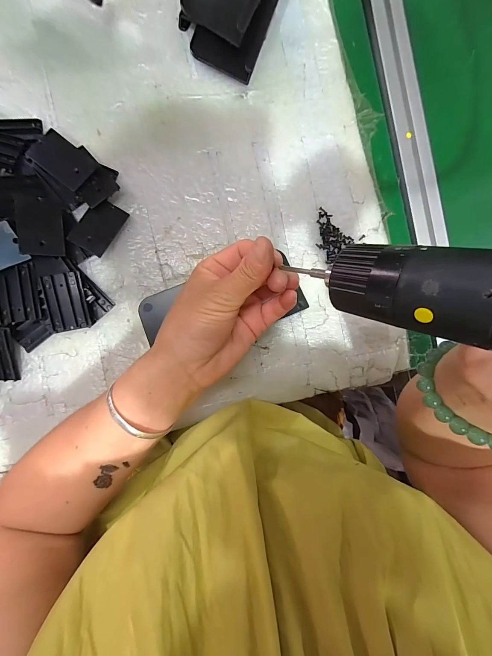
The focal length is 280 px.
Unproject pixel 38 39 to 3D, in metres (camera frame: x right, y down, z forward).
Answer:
(-0.215, -0.300, 0.295)

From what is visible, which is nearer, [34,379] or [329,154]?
[34,379]

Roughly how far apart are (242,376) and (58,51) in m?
0.392

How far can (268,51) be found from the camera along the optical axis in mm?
320

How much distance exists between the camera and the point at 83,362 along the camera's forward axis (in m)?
0.293

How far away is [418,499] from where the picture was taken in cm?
17.5

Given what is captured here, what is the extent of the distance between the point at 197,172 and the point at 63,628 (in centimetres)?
36.0

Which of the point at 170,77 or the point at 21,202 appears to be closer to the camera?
the point at 21,202

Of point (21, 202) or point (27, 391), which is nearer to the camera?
point (21, 202)

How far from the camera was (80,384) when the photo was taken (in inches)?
11.45

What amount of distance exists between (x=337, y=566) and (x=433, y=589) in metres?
0.043

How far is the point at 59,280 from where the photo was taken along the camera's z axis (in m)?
0.274

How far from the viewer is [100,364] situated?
0.296 meters

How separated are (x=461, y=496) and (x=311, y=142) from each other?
0.366 metres

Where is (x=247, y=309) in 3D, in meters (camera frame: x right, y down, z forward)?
(0.001, -0.014, 0.220)

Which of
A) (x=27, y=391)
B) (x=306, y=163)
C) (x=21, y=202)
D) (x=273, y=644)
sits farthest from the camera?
(x=306, y=163)

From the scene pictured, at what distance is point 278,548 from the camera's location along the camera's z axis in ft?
0.516

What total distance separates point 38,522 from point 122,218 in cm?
27.2

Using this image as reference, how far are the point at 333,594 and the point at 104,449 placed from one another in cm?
16.4

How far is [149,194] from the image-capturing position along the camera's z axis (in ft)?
0.996

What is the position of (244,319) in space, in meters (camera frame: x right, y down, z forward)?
(-0.001, -0.007, 0.220)

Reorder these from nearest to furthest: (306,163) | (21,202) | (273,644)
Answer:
(273,644) < (21,202) < (306,163)

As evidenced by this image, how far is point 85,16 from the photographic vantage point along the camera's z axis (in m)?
0.300
